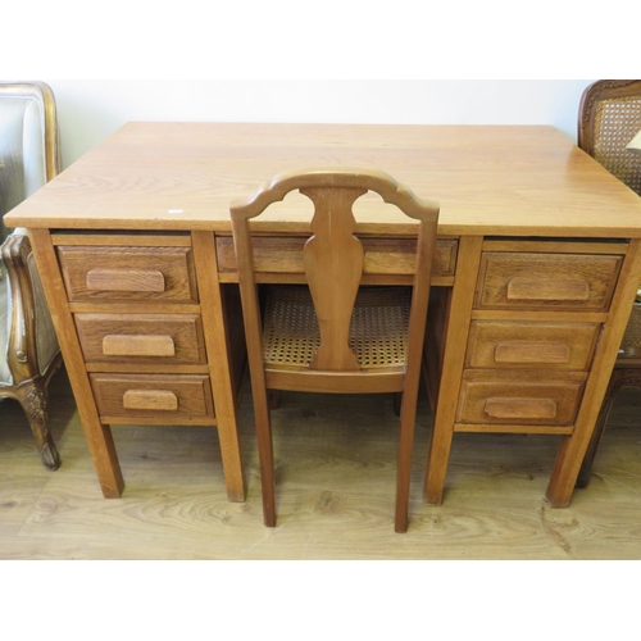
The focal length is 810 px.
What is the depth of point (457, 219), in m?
1.828
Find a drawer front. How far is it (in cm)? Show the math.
Pixel: (373, 249)
Endpoints: (217, 251), (455, 257)
Size in pixels = √((455 − 217)² + (257 − 251)²) = 238 px
Real size ≈ 55.0 cm
Depth = focal length × real size / size in pixels = 810 × 55.0 / 238 = 187.2 cm
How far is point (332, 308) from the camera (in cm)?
186.3
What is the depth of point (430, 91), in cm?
245.2
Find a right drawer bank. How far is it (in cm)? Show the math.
Pixel: (535, 332)
Endpoints: (496, 430), (571, 242)
Size in pixels = √((571 − 496)² + (430 − 242)²) = 202 px
Real size ≈ 48.7 cm
Depth = focal length × real size / size in pixels = 810 × 48.7 / 202 = 195.3 cm
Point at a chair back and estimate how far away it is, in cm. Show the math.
Pixel: (333, 254)
Endpoints: (310, 367), (357, 169)
Size in pixels = √((357 − 310)² + (367 − 169)²) = 204 px
Real size ≈ 43.8 cm
Depth = focal length × real size / size in pixels = 810 × 43.8 / 204 = 173.9 cm
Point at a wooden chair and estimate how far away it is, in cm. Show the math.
Pixel: (336, 310)
Endpoints: (333, 169), (398, 531)
Size in pixels = √((398 − 333)² + (531 − 169)²) = 368 px
Real size ≈ 89.3 cm
Depth = focal length × real size / size in pixels = 810 × 89.3 / 368 = 196.6 cm
